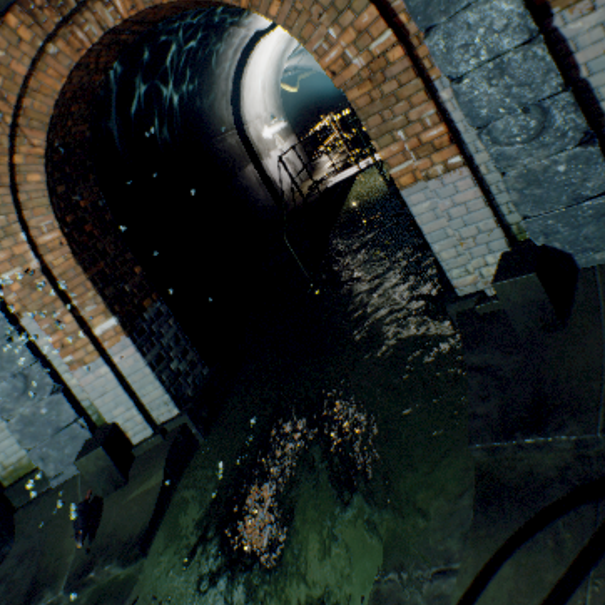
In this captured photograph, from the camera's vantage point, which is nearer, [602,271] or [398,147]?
[602,271]

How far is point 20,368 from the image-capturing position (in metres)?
5.54

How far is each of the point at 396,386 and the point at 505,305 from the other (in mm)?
1659

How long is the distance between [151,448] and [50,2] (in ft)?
14.6

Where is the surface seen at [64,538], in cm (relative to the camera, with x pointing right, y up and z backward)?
(-229, -221, -544)

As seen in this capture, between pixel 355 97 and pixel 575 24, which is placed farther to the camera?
pixel 355 97

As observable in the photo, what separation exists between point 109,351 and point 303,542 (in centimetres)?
289

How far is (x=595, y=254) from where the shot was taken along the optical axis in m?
3.84

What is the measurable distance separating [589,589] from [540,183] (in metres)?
2.40

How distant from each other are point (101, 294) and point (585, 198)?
456 cm

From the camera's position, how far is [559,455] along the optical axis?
3324 mm

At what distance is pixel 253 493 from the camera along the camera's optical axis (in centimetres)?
510

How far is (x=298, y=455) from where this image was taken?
17.2 ft

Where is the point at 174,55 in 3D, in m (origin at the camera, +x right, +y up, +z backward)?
(-2.13, 4.12, -8.31)

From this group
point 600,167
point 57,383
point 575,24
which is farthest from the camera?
point 57,383

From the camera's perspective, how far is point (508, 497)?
328 cm

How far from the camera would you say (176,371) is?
20.5 feet

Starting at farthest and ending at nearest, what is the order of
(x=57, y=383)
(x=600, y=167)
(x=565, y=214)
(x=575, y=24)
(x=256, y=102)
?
(x=256, y=102), (x=57, y=383), (x=565, y=214), (x=600, y=167), (x=575, y=24)

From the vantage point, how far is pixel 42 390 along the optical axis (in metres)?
5.63

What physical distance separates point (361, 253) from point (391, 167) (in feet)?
17.5

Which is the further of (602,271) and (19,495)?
(19,495)

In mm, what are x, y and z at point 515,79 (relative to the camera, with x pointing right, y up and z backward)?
(1407, 1488, -3400)

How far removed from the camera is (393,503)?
3848 mm
